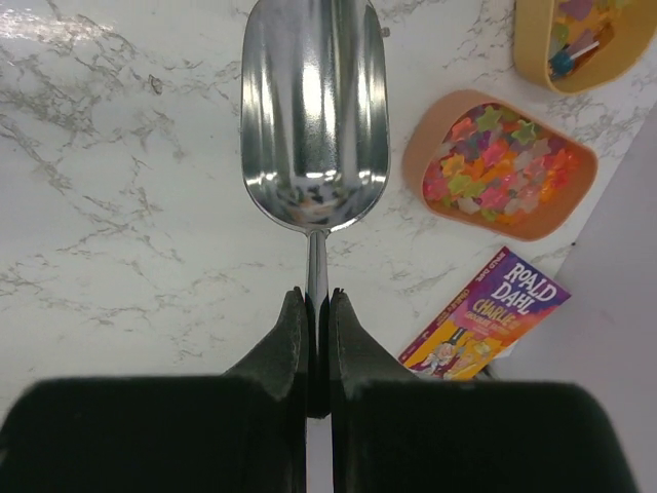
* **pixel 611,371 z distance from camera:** 46.0 centimetres.
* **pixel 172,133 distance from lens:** 28.5 centimetres.
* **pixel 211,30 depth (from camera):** 25.7 centimetres.
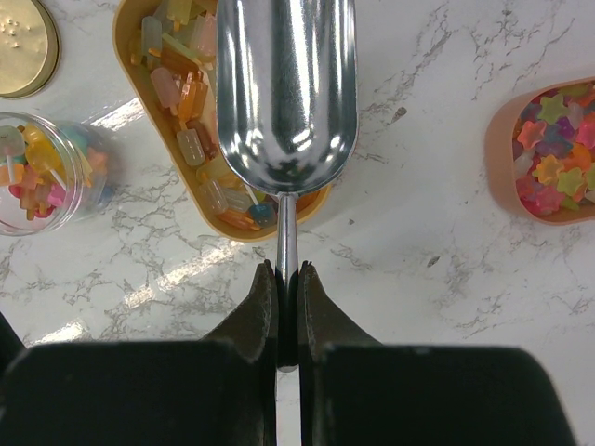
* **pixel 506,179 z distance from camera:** 27.1 centimetres.
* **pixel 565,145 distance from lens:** 27.5 centimetres.
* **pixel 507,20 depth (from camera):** 28.4 centimetres.
